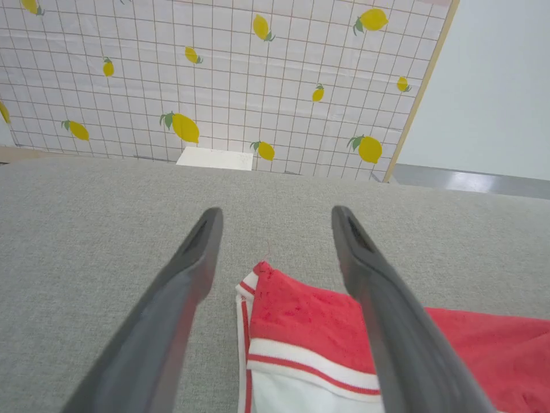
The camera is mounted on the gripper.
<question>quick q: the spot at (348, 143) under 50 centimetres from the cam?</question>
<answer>No.</answer>
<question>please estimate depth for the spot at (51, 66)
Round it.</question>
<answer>73 centimetres.</answer>
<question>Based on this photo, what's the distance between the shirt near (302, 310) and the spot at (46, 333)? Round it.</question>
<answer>18 centimetres.</answer>
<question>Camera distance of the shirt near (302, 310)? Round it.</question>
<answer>20 centimetres.</answer>
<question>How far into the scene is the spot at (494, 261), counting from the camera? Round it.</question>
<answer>30 centimetres.</answer>
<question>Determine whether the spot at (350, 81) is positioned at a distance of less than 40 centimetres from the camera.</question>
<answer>No.</answer>
